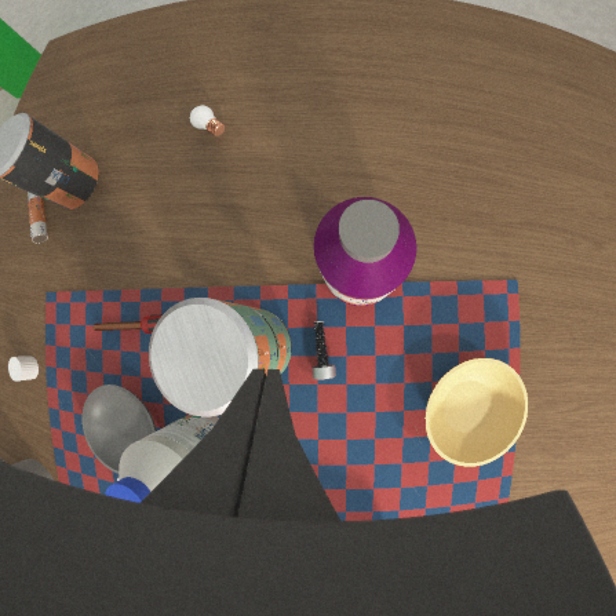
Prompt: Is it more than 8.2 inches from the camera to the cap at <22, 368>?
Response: yep

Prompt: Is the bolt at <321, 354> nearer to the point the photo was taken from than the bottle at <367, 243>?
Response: nope

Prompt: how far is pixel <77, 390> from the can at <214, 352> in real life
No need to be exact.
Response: Straight line: 10 inches.

